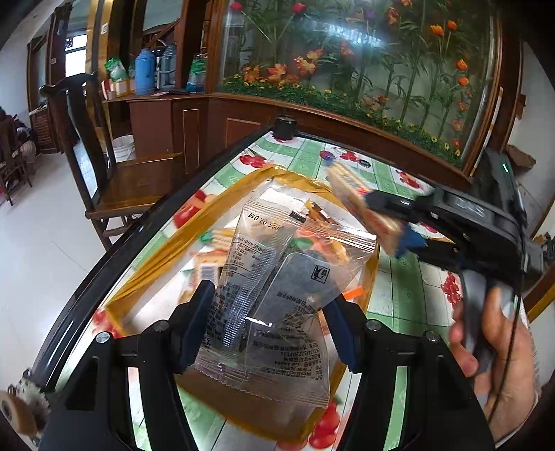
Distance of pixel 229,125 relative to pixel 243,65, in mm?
Approximately 410 mm.
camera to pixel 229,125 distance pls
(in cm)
Approximately 124.3 cm.
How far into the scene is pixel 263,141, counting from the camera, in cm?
Approximately 50.4 cm.
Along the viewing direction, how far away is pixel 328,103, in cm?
Approximately 106.3 cm.
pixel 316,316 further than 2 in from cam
Yep.
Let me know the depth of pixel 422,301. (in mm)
Approximately 218 mm.
